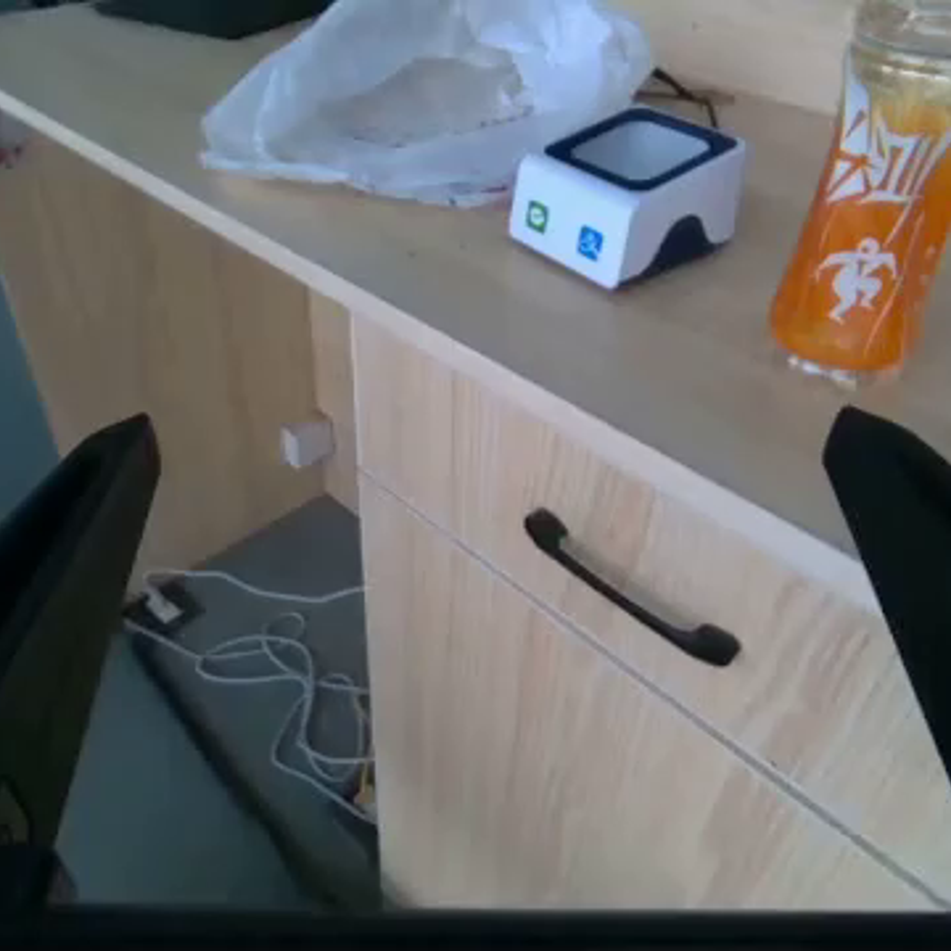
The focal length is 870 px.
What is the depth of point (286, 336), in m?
1.529
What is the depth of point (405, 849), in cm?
107.5
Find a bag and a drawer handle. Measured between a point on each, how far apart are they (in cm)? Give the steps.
Bag: at (400, 106), depth: about 77.0 cm
Drawer handle: at (706, 643), depth: about 41.1 cm
Difference across the image: about 43.7 cm
Depth difference = 77.0 - 41.1 = 35.9 cm
Straight-line distance = sqrt(difference across the image^2 + depth difference^2) = sqrt(43.7^2 + 35.9^2) = 56.6 cm
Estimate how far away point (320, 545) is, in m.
1.717
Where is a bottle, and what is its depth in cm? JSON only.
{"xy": [933, 64], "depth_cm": 32.6}
